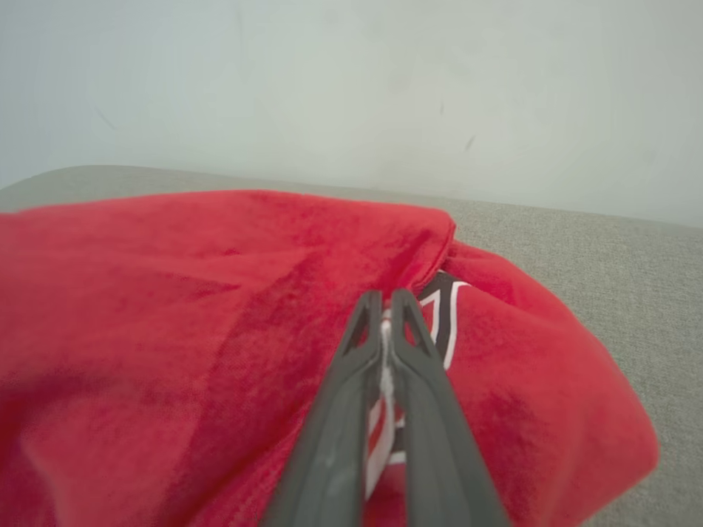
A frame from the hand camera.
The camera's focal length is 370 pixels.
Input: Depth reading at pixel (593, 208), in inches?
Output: roughly 14.7 in
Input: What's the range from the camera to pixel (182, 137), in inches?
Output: roughly 22.4 in
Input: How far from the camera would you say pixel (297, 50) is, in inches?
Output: roughly 16.8 in
